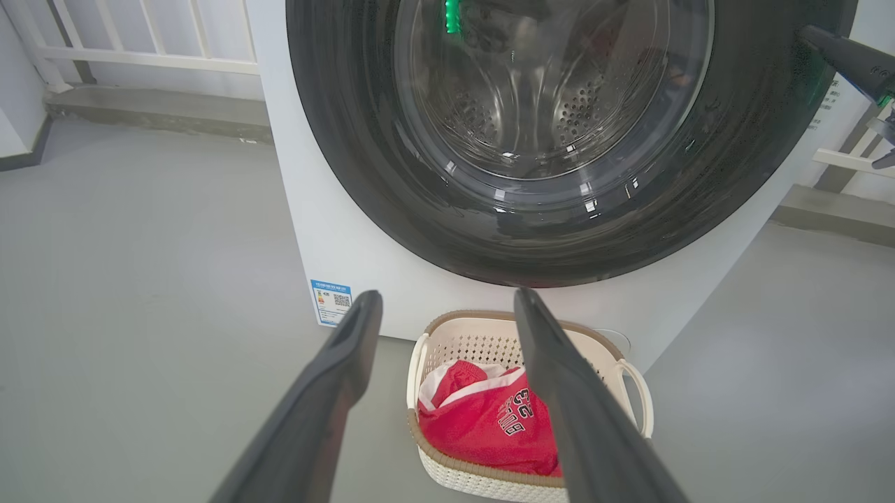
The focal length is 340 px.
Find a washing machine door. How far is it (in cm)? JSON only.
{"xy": [349, 140], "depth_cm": 37.5}
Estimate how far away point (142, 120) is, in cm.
119.9
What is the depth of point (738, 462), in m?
0.51
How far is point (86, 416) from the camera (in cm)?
49.1
